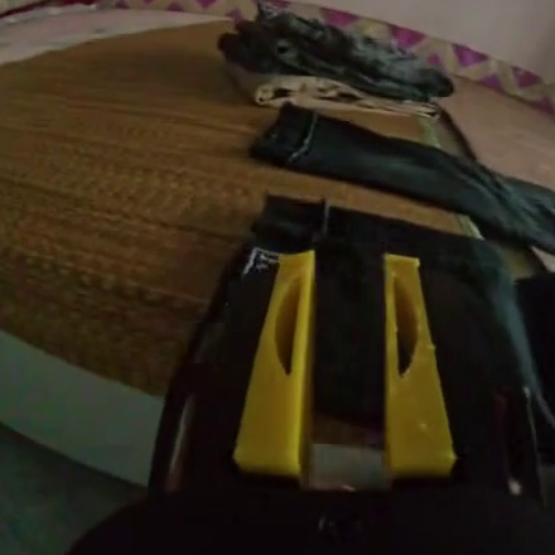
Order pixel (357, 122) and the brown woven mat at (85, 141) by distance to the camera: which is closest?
the brown woven mat at (85, 141)

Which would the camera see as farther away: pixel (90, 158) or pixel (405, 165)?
pixel (405, 165)

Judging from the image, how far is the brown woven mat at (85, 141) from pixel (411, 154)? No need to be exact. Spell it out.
forty-one centimetres

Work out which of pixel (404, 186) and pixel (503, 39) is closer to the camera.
pixel (404, 186)

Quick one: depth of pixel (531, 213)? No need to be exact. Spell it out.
forty-one centimetres

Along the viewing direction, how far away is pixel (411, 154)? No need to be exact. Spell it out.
forty-four centimetres

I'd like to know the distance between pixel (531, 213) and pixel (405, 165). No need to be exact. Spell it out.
twenty centimetres

